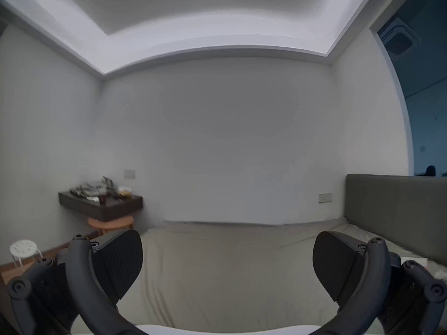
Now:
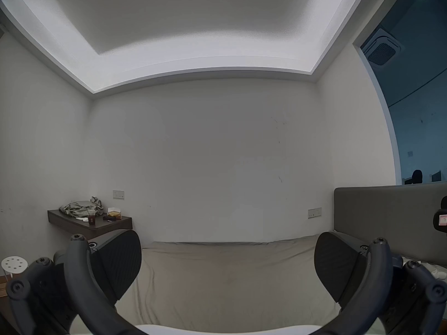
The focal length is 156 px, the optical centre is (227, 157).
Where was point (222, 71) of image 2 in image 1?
[235, 50]
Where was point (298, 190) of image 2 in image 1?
[309, 173]
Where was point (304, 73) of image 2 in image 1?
[320, 54]
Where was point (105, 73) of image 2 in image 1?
[114, 55]
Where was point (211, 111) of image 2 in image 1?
[224, 90]
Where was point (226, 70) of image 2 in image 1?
[239, 49]
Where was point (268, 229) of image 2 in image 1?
[278, 211]
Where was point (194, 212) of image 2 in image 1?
[204, 191]
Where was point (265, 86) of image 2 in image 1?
[279, 66]
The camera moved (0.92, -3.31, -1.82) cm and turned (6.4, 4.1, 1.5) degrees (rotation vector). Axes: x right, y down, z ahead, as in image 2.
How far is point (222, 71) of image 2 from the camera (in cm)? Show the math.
Match in image 1: (235, 50)
Lens distortion: too large to triangulate
Depth ≈ 161.8 cm
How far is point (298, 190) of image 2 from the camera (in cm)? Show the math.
Match in image 1: (309, 173)
Lens distortion: too large to triangulate
Depth ≈ 150.2 cm
